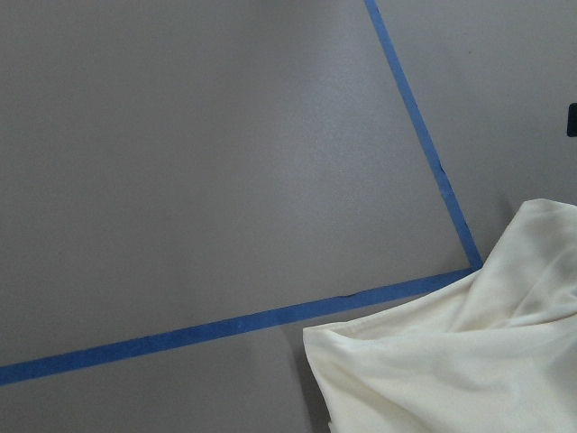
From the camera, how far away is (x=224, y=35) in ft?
1.098

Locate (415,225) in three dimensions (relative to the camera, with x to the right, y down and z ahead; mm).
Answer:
(88, 5, 294)

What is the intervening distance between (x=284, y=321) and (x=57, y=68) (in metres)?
0.244

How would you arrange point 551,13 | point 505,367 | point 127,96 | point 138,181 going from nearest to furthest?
point 505,367 → point 138,181 → point 127,96 → point 551,13

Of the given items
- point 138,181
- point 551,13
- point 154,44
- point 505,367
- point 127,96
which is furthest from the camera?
point 551,13

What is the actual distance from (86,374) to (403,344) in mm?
183

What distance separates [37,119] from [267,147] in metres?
0.159

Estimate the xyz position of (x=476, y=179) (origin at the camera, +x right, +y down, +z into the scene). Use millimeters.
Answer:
(141, -30, 315)

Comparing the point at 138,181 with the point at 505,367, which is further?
the point at 138,181

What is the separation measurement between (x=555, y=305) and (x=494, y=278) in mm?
44

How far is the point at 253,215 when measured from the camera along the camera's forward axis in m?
0.281

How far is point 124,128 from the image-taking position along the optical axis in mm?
293

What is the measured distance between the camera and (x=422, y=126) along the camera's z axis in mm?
326

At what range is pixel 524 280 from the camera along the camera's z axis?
271mm

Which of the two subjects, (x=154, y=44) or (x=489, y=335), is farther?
(x=154, y=44)

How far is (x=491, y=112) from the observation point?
34.1cm

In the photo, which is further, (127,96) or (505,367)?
(127,96)

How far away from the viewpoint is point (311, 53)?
0.339 metres

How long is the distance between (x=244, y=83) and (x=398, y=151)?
0.417ft

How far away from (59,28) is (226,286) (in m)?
0.237

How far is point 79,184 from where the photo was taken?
10.77 inches

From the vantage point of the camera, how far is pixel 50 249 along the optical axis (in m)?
0.256

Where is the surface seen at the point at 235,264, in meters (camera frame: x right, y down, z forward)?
(-0.034, 0.029, 0.267)
